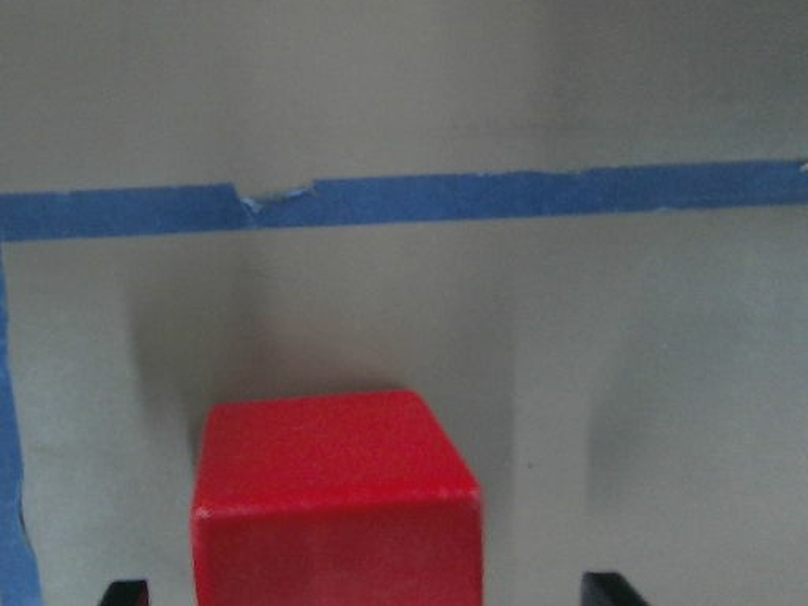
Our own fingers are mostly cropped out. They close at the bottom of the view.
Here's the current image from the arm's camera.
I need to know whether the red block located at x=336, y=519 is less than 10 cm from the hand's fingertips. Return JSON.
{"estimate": true}
